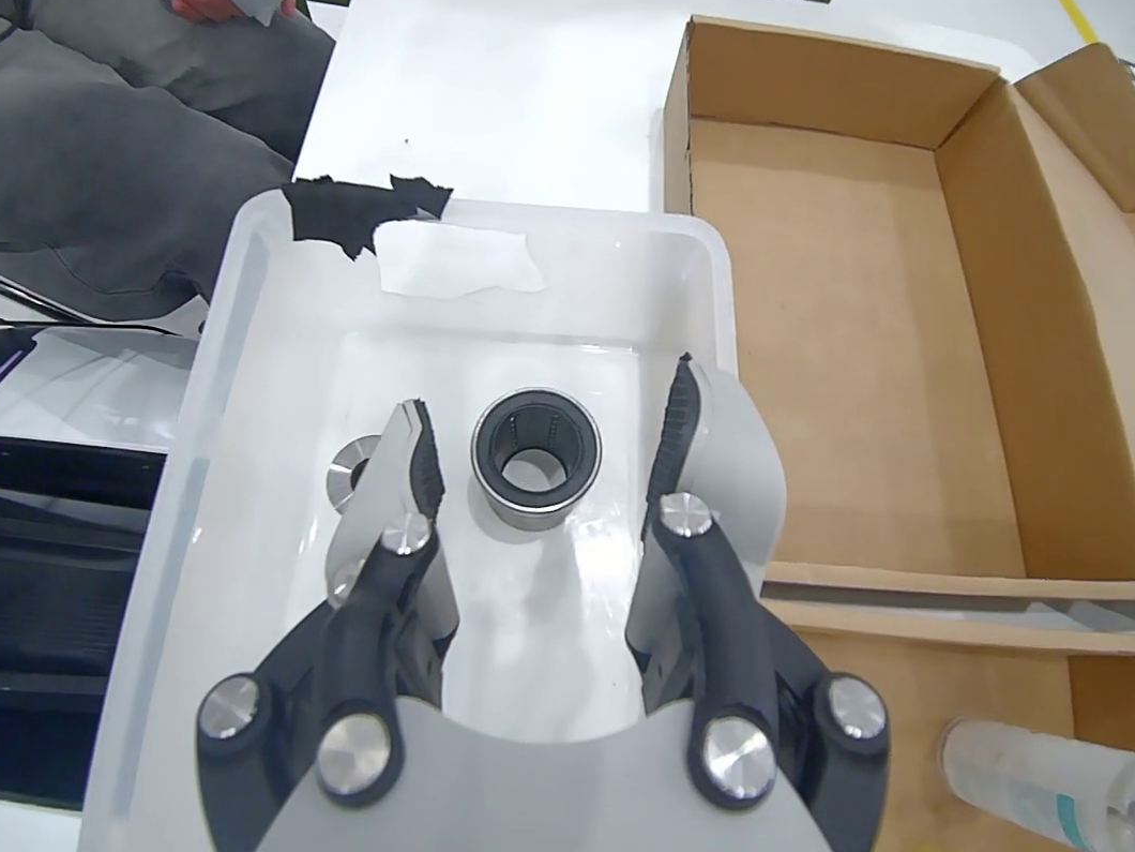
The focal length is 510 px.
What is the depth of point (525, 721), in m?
0.232
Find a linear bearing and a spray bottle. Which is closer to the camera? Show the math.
Linear bearing: pixel (533, 508), depth: about 19.5 cm
Spray bottle: pixel (1068, 801), depth: about 16.4 cm
Compare the depths: 16.4 < 19.5
Closer: spray bottle
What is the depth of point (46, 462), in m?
0.500
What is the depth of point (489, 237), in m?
0.217
